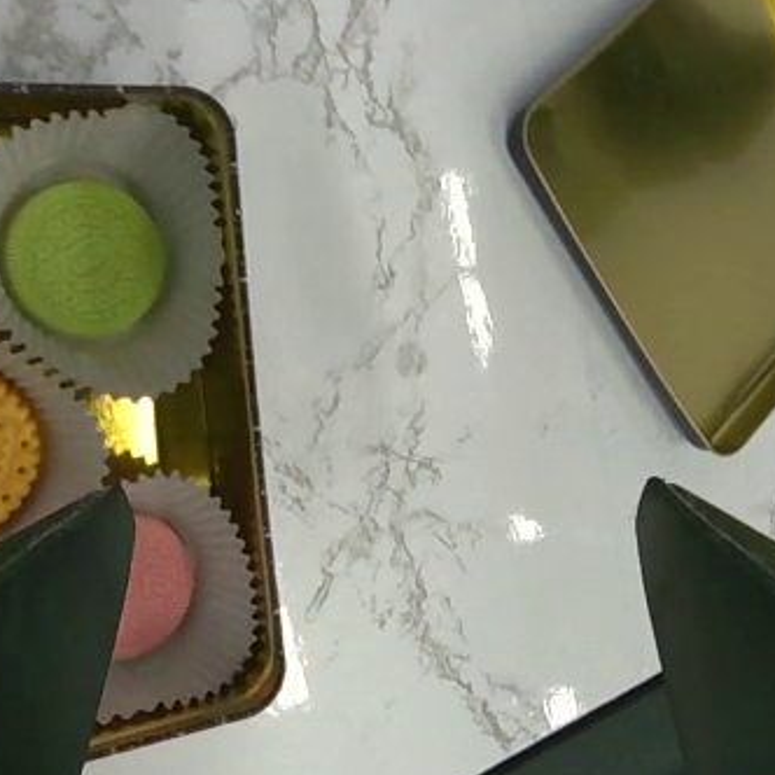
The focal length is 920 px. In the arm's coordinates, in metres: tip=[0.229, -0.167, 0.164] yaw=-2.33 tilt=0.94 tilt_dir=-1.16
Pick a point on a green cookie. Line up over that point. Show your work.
Green cookie: at (82, 250)
Spot straight below the gripper: (168, 444)
Error right in the picture ≈ -0.022 m
Error up in the picture ≈ 0.055 m
Picture right, in the arm's axes = (cos(yaw), sin(yaw)) = (cos(-2.33), sin(-2.33)) = (-0.688, -0.725)
Picture up, in the arm's axes = (-sin(yaw), cos(yaw)) = (0.725, -0.688)
Move = error right · picture right + error up · picture up = -0.022 · (-0.688, -0.725) + 0.055 · (0.725, -0.688) = (0.055, -0.022) m
Goal = tip + move = (0.229, -0.167) + (0.055, -0.022) = (0.284, -0.189) m
Length of the move = √(0.055² + (-0.022)²) = 0.059 m
Lined up to begin with (within 0.02 m)? 0.059 ≥ 0.02, so no
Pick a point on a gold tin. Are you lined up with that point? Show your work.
Gold tin: at (710, 169)
Spot straight below the gripper: (168, 444)
Error right in the picture ≈ 0.240 m
Error up in the picture ≈ 0.106 m
Picture right, in the arm's axes = (cos(yaw), sin(yaw)) = (cos(-2.33), sin(-2.33)) = (-0.688, -0.725)
Picture up, in the arm's axes = (-sin(yaw), cos(yaw)) = (0.725, -0.688)
Move = error right · picture right + error up · picture up = 0.240 · (-0.688, -0.725) + 0.106 · (0.725, -0.688) = (-0.088, -0.247) m
Goal = tip + move = (0.229, -0.167) + (-0.088, -0.247) = (0.141, -0.414) m
Length of the move = √((-0.088)² + (-0.247)²) = 0.262 m
Lined up (within 0.02 m)? 0.262 ≥ 0.02, so no
